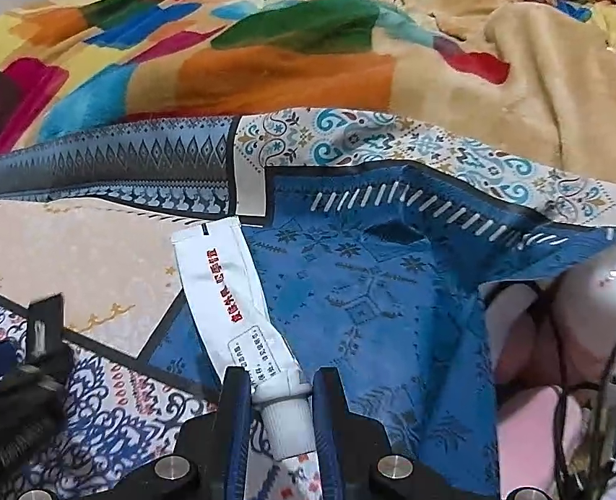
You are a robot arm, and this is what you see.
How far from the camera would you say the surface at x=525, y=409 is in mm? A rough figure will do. 238
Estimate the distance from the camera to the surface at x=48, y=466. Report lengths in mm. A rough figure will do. 163
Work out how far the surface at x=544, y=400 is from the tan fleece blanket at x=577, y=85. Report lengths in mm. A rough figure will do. 281
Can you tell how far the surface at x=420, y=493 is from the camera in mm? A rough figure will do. 68
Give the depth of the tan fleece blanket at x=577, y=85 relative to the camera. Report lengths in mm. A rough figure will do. 336
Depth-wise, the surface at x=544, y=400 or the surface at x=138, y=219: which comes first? surface at x=544, y=400
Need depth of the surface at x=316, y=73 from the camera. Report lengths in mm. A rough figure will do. 332
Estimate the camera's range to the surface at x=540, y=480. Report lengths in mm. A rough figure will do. 204
